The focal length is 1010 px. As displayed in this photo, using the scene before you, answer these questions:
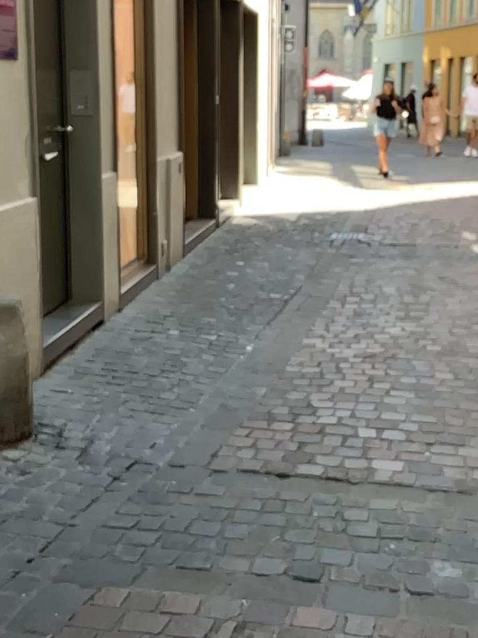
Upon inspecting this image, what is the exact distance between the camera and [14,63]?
441 centimetres

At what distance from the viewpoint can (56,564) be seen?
2970 millimetres

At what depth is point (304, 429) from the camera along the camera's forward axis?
13.5 ft

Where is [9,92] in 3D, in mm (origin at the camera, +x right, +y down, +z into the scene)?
(-1006, -996, 4410)

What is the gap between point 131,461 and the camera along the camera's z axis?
12.4 ft

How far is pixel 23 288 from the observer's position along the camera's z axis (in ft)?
14.9

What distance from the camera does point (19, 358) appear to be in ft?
12.8

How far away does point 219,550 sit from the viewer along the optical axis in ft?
10.0

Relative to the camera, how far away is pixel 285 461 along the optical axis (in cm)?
377

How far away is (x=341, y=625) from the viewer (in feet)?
8.60

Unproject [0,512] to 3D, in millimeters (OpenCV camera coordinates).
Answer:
(-763, 619, 3312)
